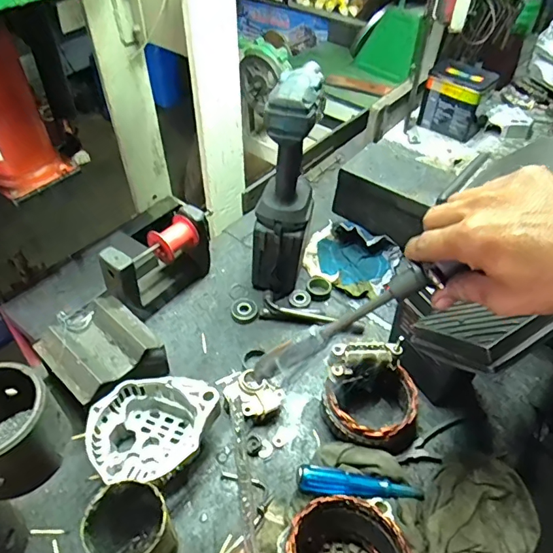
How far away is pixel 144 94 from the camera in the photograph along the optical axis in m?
1.119

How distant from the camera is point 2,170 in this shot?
76.4 centimetres

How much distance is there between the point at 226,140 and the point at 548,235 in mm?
770

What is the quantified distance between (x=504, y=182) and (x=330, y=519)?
377 mm

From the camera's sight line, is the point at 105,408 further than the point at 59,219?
No

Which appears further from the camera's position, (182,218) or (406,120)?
(406,120)

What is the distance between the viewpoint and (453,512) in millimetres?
521

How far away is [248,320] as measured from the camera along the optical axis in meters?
0.733

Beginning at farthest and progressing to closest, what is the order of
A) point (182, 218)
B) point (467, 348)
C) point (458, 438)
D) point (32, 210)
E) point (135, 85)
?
point (32, 210)
point (135, 85)
point (182, 218)
point (458, 438)
point (467, 348)

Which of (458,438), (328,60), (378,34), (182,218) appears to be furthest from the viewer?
(328,60)

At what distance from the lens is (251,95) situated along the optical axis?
44.78 inches

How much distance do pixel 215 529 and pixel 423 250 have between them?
40.4cm

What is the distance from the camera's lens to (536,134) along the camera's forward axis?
1.107 m

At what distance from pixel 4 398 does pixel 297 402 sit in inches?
14.01

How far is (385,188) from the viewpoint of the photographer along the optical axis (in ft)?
2.397

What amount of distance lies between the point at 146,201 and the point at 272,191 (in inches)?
27.29

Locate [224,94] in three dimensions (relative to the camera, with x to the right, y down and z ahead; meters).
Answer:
(-0.100, -0.350, 0.895)

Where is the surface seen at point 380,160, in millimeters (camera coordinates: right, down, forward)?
(171, -191, 768)

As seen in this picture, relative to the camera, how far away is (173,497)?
0.551m

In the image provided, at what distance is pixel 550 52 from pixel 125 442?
1275 millimetres

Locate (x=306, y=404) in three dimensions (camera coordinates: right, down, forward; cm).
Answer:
(4.2, 17.6, 64.1)

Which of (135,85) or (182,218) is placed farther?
(135,85)

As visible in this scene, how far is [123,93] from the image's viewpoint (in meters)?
1.065
